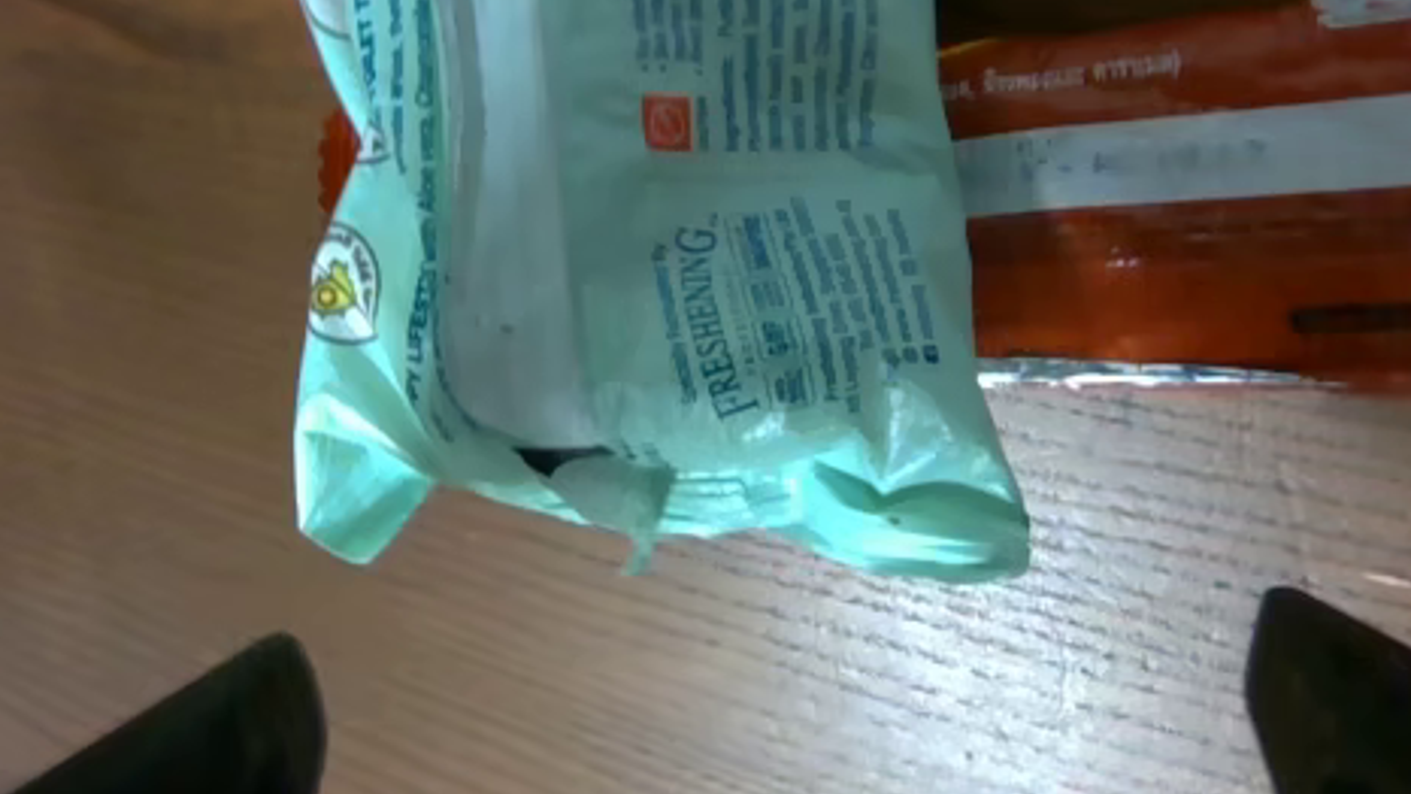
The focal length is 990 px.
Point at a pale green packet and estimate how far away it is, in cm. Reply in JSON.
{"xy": [640, 274], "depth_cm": 8.9}
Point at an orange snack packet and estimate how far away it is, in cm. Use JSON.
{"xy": [1376, 189], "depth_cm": 9.7}
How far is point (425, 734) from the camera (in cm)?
20.0
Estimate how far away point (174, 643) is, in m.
0.226
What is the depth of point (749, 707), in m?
0.167
